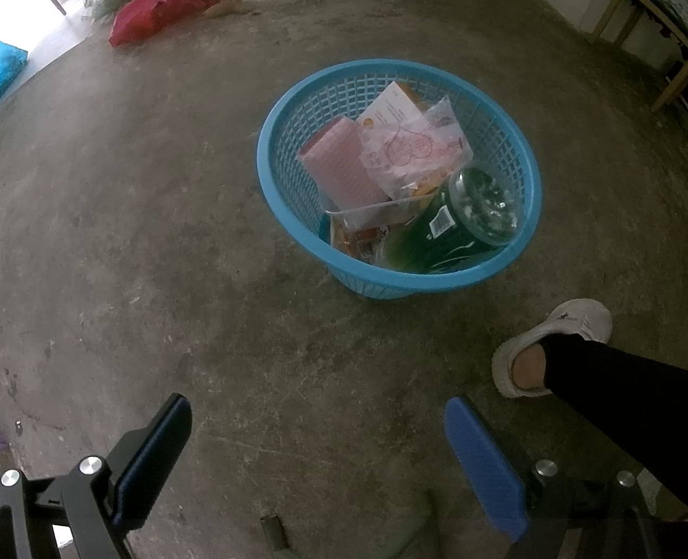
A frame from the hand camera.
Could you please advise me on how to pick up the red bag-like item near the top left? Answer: Pinch a gathered fold of it firmly and lift slowly, so that it doesn't slip or tear.
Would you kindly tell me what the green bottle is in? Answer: The blue basket.
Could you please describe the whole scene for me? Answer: A round blue plastic basket stands on a bare, dark grey floor, holding a green bottle, pink packaging and other packaged items. A person's foot in a pale shoe is on the right, and the two gripper fingers show at the bottom. A red bag-like item lies near the top left, and wooden furniture legs can be seen at the top right.
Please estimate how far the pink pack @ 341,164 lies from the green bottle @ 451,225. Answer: 0.136 metres
